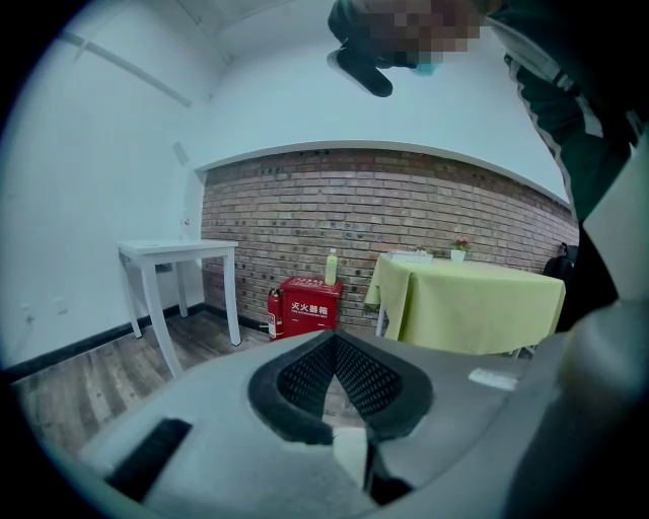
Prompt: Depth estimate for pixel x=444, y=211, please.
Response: 32.8 in

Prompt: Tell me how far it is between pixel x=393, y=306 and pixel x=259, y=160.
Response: 52.2 in

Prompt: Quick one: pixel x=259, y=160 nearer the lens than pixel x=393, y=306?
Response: no

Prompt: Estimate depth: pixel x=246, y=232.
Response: 43.2 in

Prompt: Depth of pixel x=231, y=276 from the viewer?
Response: 34.6 in

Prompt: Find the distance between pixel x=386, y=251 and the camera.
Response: 36.4 in

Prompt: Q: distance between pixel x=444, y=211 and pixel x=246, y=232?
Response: 55.6 in

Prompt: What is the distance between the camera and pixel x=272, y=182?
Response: 40.4 in

